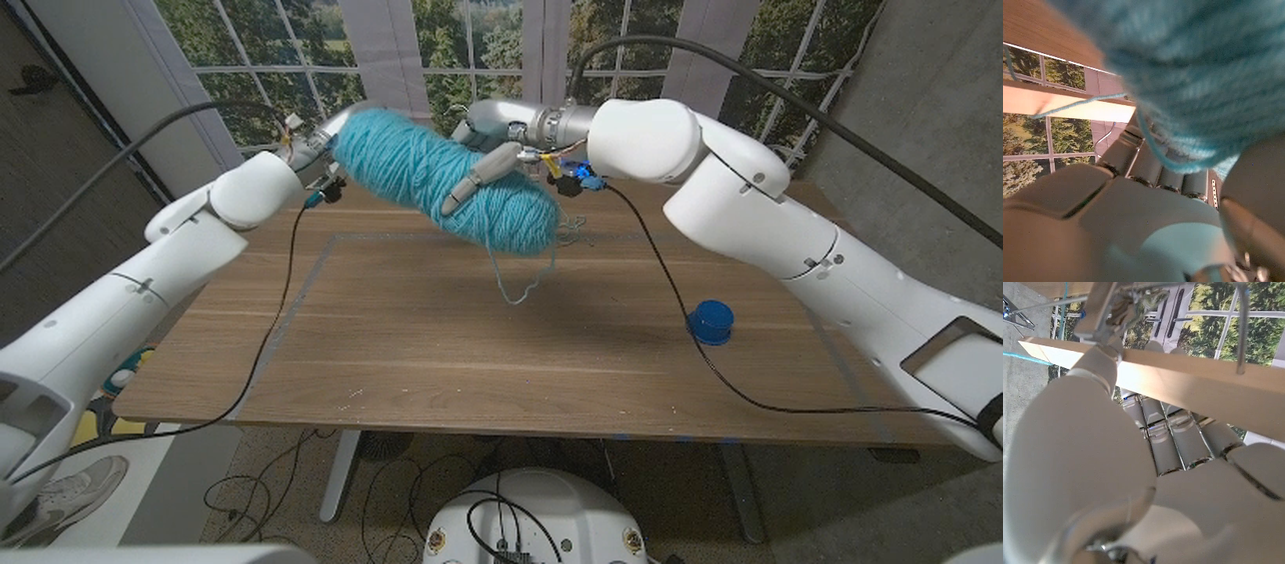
Question: Compute the norm of the vector from the yarn at (x=1249, y=71) to pixel (x=1050, y=160). (Unit: cm)
Answer: ~57.7 centimeters

Question: What's the camera depth reading for pixel (x=1040, y=27)? (Unit: cm)
Answer: ~51.8 centimeters

Question: Length of the straight line joining pixel (x=1031, y=119) and pixel (x=1054, y=57)? (Unit: cm)
Answer: ~20.0 centimeters

Question: Which of these two is further from the camera: pixel (x=1050, y=160), pixel (x=1261, y=81)?
Answer: pixel (x=1050, y=160)

